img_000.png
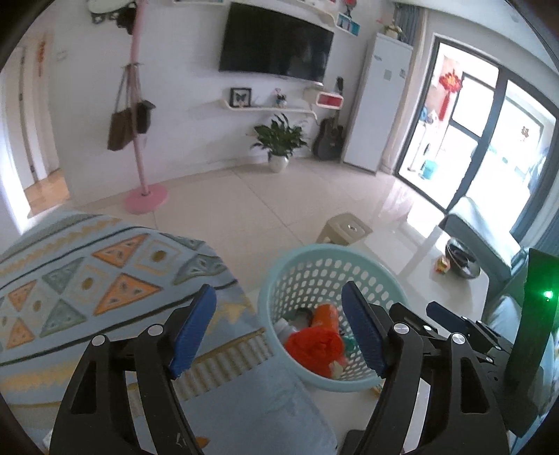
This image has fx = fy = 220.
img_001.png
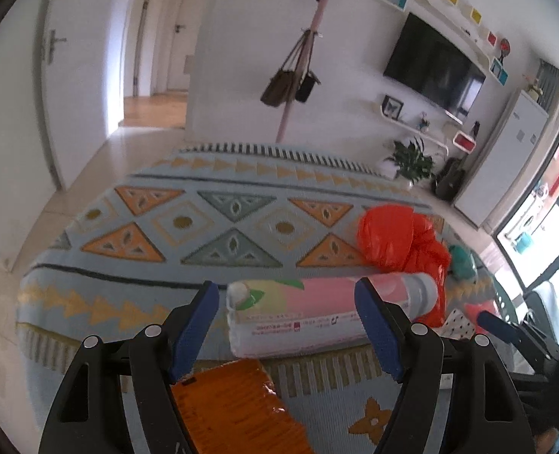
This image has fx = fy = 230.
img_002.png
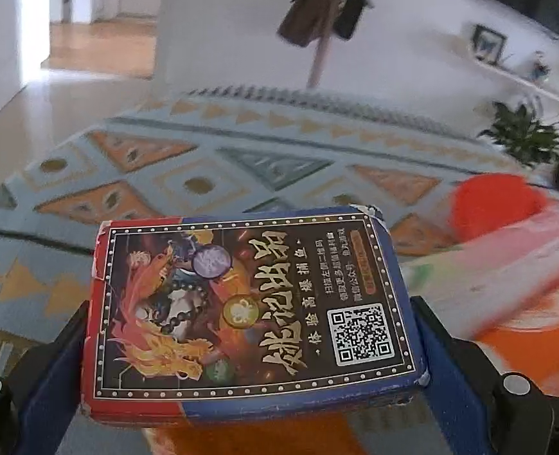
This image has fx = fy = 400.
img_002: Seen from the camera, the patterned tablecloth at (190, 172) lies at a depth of 10.0 in.
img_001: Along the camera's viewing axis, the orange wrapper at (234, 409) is 4.3 in out.
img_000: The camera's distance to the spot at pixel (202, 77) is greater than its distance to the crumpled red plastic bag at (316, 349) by 35.7 in.
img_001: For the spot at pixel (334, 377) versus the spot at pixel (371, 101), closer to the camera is the spot at pixel (334, 377).
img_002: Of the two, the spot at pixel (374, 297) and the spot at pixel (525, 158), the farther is the spot at pixel (525, 158).
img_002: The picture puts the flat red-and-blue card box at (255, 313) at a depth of 3.8 in.
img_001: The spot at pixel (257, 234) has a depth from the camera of 8.5 in.
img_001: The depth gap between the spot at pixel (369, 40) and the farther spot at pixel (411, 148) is 22.6 in.
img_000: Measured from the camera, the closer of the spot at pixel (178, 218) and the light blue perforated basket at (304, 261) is the light blue perforated basket at (304, 261).
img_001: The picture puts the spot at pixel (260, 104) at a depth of 59.2 in.
